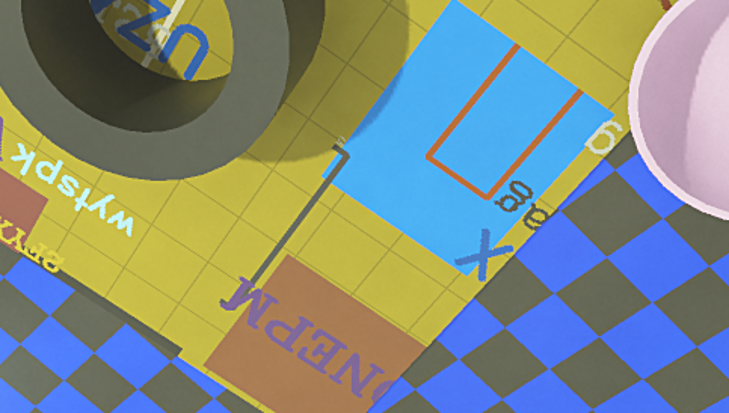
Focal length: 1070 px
- Give me the depth of the spot at pixel [720, 364]. (in m) Answer in JSON.
- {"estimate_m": 0.434}
- More than 0.2 m between the camera and the spot at pixel [652, 26]? Answer in JSON.
- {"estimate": true}
- What is the depth value of the spot at pixel [46, 362], in m? Answer in JSON.
- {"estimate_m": 0.518}
- How far from the spot at pixel [557, 142] is the spot at pixel [720, 364], in m? Answer in JSON.
- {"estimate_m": 0.119}
